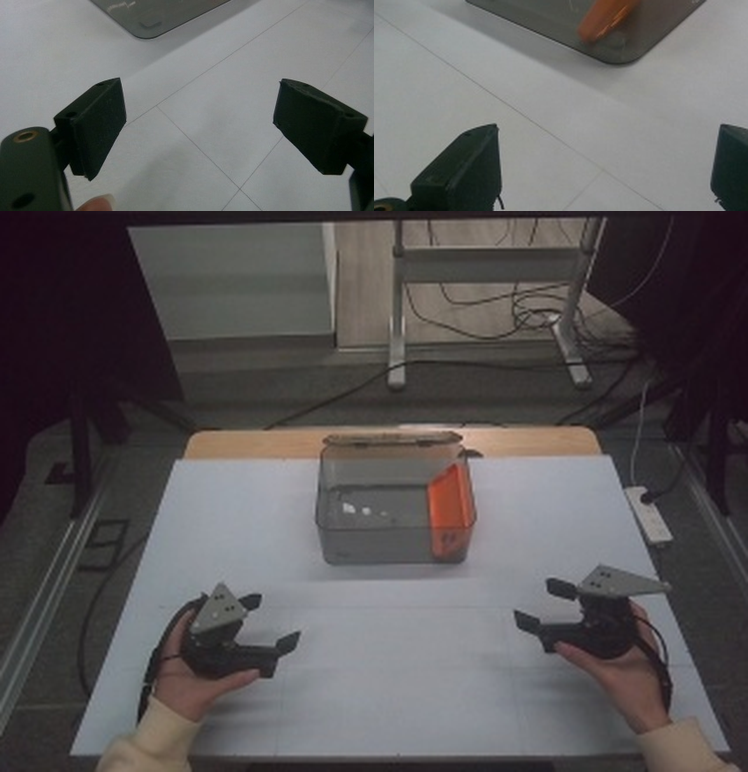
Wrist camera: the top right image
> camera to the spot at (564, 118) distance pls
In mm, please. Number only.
204
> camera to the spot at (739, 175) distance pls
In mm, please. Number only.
83
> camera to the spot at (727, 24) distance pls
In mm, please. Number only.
250
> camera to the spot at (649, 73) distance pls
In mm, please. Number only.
222
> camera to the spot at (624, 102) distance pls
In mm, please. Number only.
205
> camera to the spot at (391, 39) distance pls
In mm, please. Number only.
313
